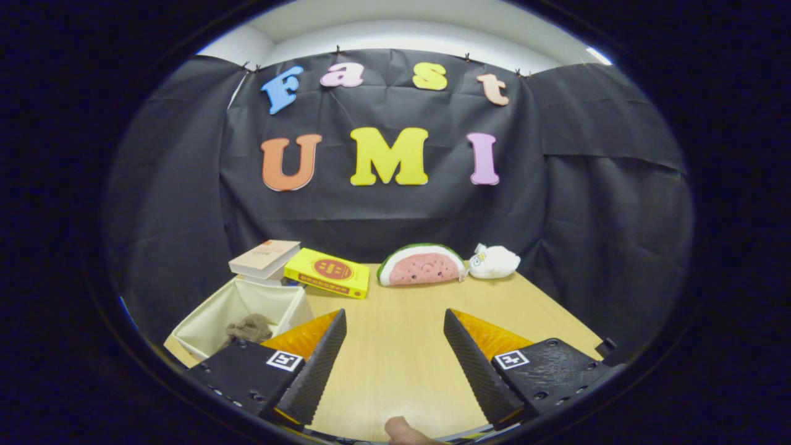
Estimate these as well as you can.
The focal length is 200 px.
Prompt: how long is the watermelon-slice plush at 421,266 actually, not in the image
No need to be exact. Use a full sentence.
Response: The longest measurement of the watermelon-slice plush at 421,266 is around 0.27 meters.

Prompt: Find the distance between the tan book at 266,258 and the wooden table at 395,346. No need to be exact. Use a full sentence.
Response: The Euclidean distance from the tan book at 266,258 to the wooden table measures 0.52 meters.

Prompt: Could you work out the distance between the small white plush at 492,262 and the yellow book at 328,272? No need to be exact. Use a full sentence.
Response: The yellow book at 328,272 lies at a distance from the small white plush at 492,262 of about 0.55 meters.

